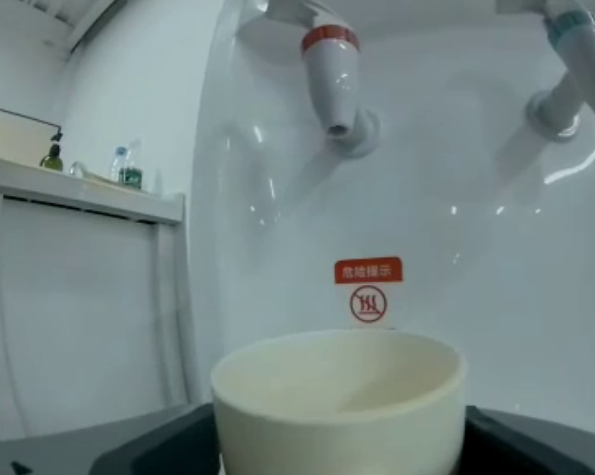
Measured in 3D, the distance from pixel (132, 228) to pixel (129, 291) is 14.8 cm.
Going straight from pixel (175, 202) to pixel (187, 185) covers 6.0 cm.
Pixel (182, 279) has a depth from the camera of 61.3 cm.
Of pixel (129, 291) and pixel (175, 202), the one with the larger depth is pixel (175, 202).
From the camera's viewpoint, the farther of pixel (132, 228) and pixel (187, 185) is pixel (187, 185).
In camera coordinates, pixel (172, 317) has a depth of 60.2 cm.
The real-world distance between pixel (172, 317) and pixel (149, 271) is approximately 13.1 cm.
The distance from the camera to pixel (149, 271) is 59.2 cm.
